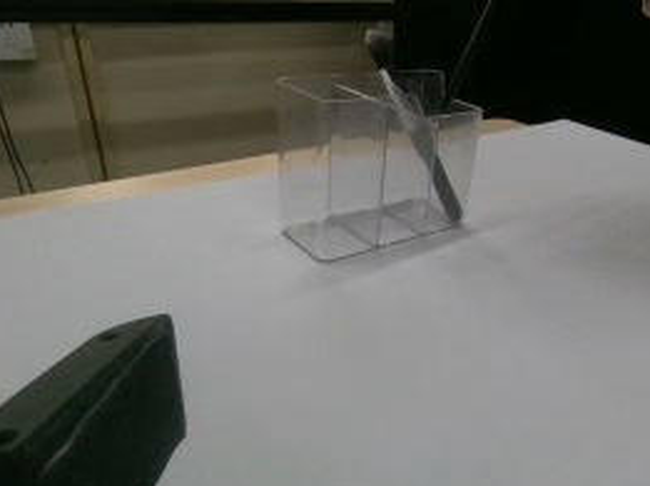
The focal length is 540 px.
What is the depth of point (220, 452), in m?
0.212
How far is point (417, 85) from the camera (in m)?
0.382
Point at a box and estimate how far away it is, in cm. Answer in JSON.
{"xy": [377, 163], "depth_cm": 32.7}
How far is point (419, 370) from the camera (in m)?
0.262
